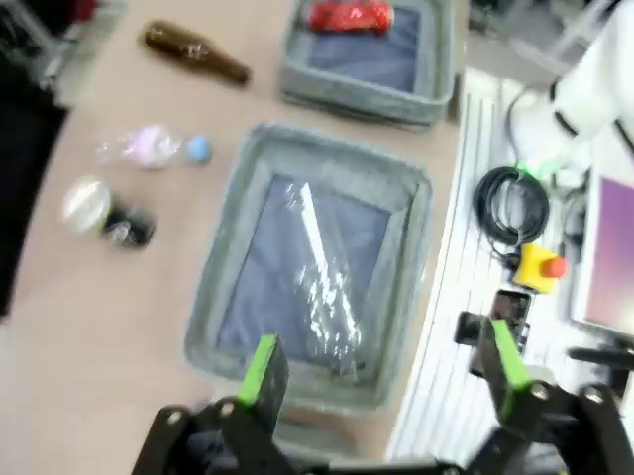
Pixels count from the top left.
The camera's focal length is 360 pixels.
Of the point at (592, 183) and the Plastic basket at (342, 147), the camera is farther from the point at (592, 183).
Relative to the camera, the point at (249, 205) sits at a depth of 0.43 meters.
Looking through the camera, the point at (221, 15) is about 0.49 meters away.
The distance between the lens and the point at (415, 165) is 0.39 meters.
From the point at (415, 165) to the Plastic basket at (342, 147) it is 0.09 meters.
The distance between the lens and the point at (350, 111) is 0.46 meters.
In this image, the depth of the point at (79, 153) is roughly 0.45 meters.
